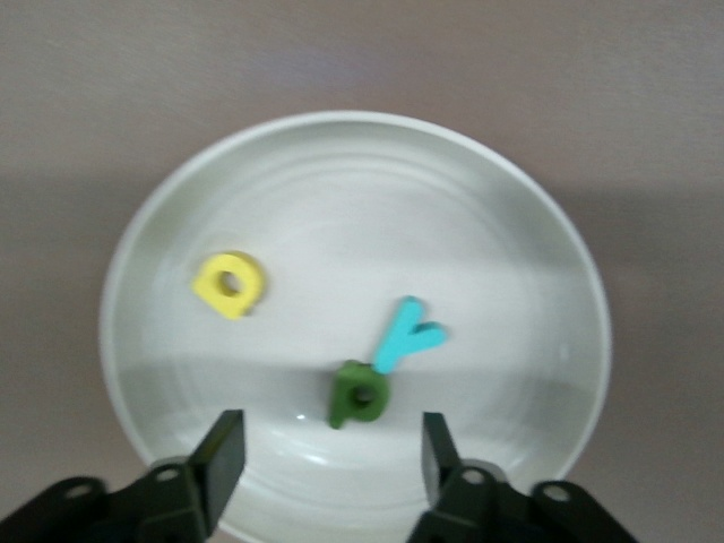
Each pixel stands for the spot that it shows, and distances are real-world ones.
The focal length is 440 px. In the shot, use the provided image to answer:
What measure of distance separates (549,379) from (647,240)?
0.069 meters

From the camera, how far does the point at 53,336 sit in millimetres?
204

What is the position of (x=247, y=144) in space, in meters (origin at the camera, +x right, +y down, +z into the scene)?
(-0.040, -0.044, 0.150)

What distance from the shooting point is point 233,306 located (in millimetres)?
179

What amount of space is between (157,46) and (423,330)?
0.151m

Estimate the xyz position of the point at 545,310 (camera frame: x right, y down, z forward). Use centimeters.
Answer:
(7.2, 1.5, 17.4)

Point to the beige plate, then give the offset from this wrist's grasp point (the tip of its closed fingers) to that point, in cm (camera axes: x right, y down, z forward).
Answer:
(339, 191), offset (0.1, -9.1, 0.5)

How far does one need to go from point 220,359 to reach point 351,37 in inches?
5.59

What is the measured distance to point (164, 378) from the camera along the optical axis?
190mm

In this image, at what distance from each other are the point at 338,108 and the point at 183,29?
0.064m

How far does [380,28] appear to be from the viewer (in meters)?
0.159

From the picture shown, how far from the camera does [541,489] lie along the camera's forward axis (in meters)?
0.106

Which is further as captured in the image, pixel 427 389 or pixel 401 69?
pixel 427 389

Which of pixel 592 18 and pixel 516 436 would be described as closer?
pixel 592 18

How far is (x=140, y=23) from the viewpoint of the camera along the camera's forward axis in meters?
0.163

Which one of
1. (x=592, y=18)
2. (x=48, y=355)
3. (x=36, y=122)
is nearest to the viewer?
(x=592, y=18)

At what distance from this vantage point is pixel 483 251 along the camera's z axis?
0.566 ft

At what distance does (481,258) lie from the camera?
0.174m
